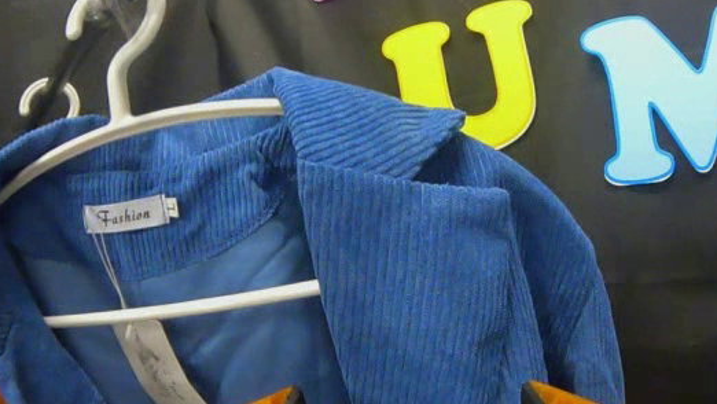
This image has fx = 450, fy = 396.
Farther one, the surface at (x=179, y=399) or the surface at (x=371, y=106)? the surface at (x=179, y=399)
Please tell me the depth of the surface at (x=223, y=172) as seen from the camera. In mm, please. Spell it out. two hundred seven millimetres
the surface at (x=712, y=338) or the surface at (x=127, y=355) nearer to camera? the surface at (x=127, y=355)
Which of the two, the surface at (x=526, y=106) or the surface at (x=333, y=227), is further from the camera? the surface at (x=526, y=106)
